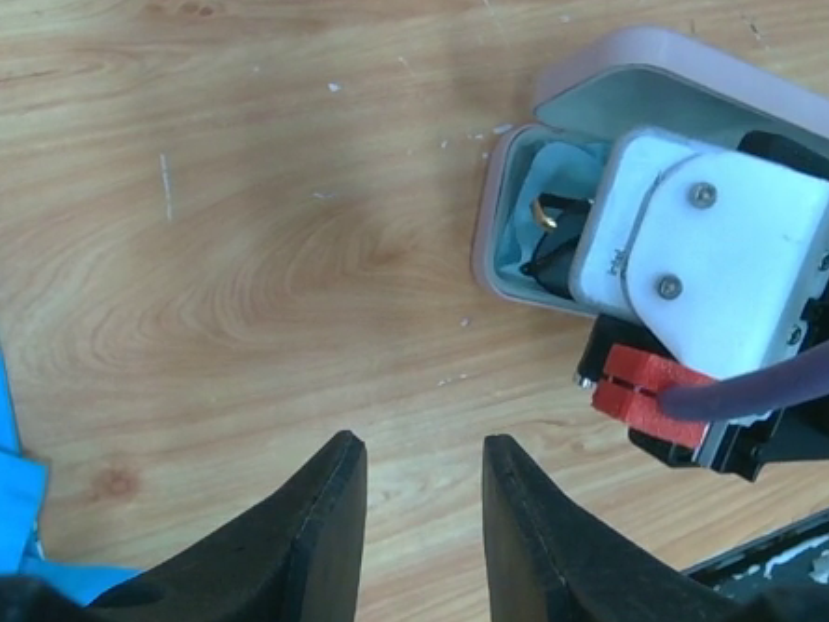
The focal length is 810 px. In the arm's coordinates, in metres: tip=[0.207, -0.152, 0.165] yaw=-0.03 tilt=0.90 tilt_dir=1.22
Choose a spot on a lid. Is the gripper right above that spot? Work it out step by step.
Lid: pixel (649, 79)
Going straight down, the gripper lands at: (266, 374)
Error right in the image ≈ 0.106 m
Error up in the image ≈ 0.099 m
Image right, in the arm's axes = (cos(yaw), sin(yaw)) = (cos(-0.03), sin(-0.03)) = (1.000, -0.030)
Image up, in the arm's axes = (-sin(yaw), cos(yaw)) = (0.030, 1.000)
Move = error right · image right + error up · image up = 0.106 · (1.000, -0.030) + 0.099 · (0.030, 1.000) = (0.109, 0.096) m
Goal = tip + move = (0.207, -0.152) + (0.109, 0.096) = (0.316, -0.056) m
Distance to move = √(0.109² + 0.096²) = 0.145 m
Lined up (within 0.02 m)? 0.145 ≥ 0.02, so no
